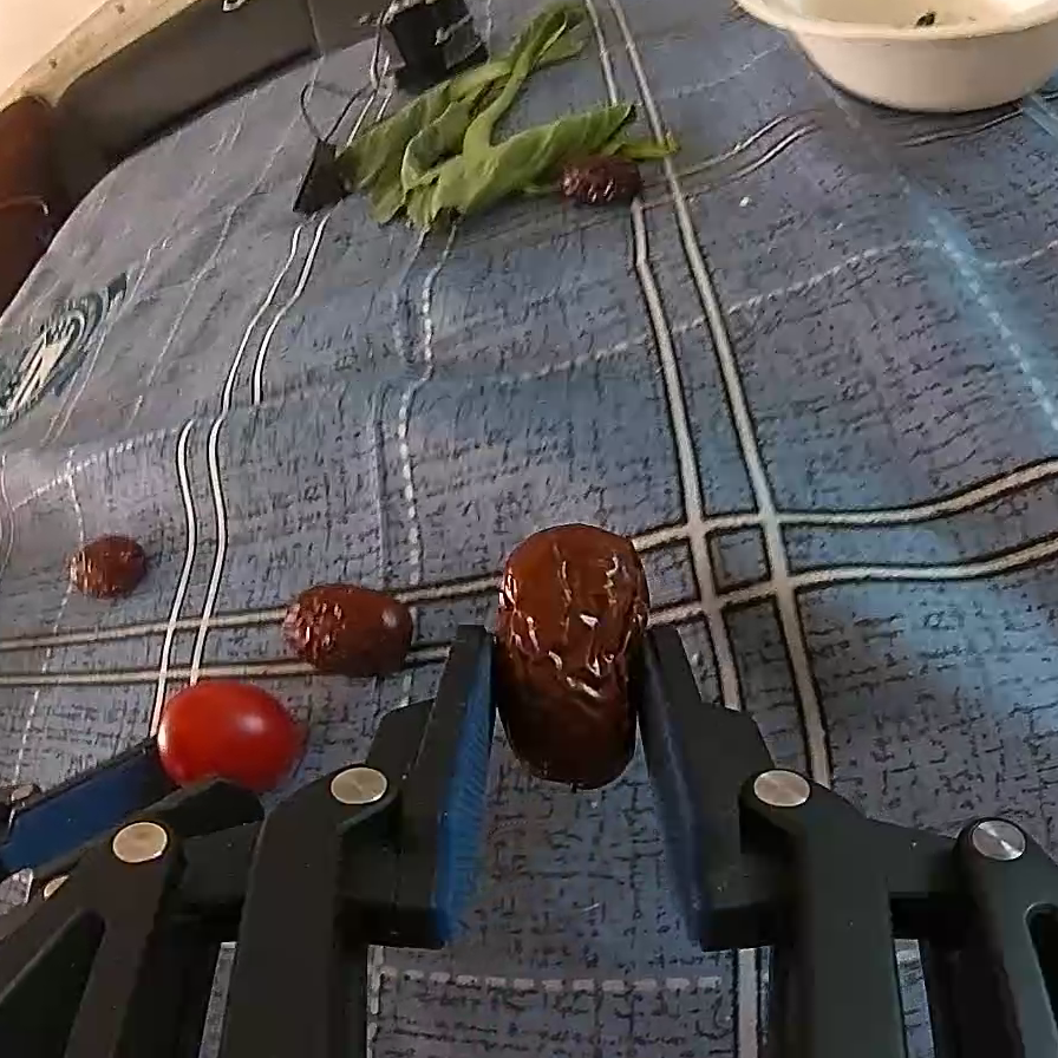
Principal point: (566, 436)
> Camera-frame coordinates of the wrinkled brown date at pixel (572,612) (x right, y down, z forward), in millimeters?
(2, 24, 114)
